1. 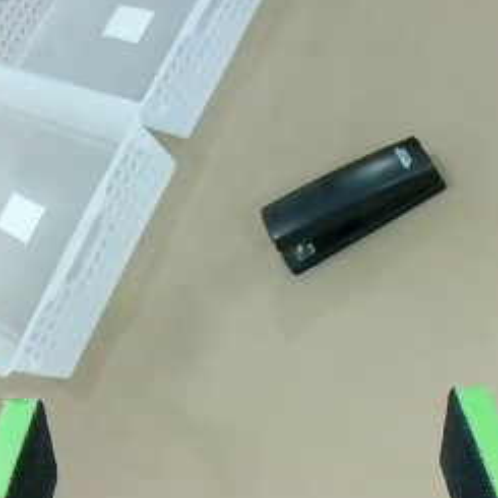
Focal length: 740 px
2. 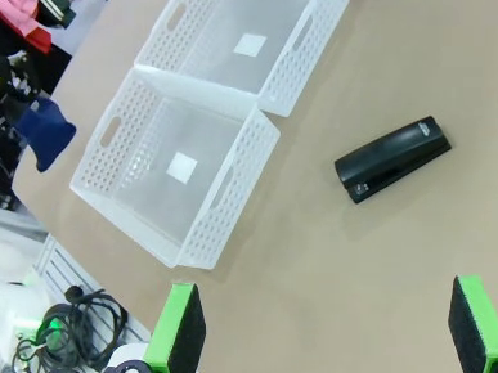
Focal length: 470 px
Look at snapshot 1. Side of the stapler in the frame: right.
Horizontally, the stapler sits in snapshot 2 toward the right.
